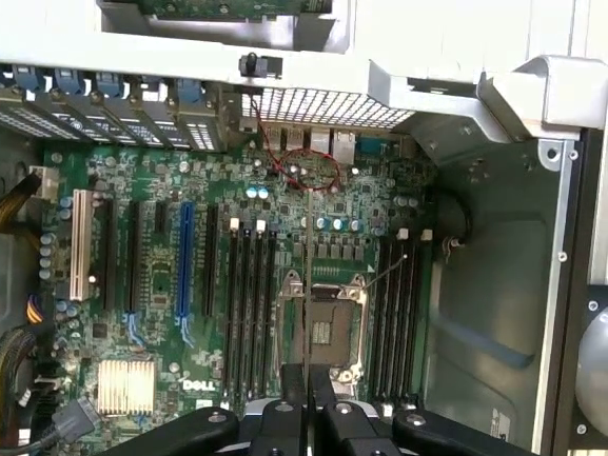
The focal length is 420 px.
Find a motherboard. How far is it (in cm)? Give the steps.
Location: (184, 260)
Edges: (50, 306), (426, 298)
Size in the image = √((426 − 50)² + (306 − 298)²) = 376 px
Actual size ≈ 31.1 cm
Distance = focal length × actual size / size in the image = 420 × 31.1 / 376 = 34.7 cm
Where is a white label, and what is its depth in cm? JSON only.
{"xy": [498, 421], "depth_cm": 25.6}
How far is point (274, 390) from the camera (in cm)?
34.6
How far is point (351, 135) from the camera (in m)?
0.313
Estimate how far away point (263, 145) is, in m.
0.331
